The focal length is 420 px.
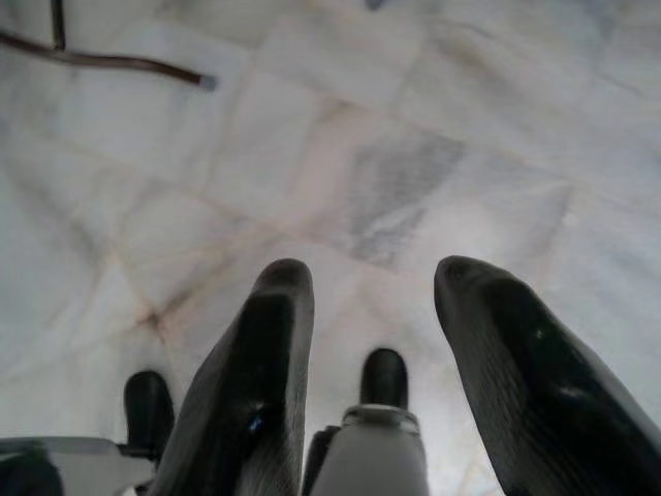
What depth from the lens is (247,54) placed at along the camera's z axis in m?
0.810

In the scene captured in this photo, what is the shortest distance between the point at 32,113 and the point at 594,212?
1.056 meters

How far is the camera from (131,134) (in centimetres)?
80.2

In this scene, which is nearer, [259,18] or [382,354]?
[382,354]

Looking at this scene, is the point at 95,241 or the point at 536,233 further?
the point at 95,241

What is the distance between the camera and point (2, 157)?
2.732 ft

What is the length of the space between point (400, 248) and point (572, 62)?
468 millimetres

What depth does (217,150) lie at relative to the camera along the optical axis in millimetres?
754

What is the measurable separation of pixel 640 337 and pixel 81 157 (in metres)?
1.009

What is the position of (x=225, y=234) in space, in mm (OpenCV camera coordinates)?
(-178, -19, 705)

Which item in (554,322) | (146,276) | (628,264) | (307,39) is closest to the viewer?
(554,322)

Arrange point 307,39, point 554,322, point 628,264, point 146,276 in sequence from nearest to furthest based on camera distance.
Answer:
point 554,322 < point 628,264 < point 146,276 < point 307,39

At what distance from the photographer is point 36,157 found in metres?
0.824

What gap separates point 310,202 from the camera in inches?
27.52

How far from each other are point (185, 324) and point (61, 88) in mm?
572

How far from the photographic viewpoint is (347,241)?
678mm

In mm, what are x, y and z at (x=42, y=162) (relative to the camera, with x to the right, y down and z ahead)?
(-570, -164, 819)

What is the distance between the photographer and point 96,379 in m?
0.681

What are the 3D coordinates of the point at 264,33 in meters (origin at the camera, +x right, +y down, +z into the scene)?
(-0.131, -0.418, 0.818)

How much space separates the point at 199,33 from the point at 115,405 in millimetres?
706

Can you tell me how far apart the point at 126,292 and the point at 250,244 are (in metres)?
0.229

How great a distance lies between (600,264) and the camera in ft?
2.061

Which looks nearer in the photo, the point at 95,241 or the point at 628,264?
the point at 628,264
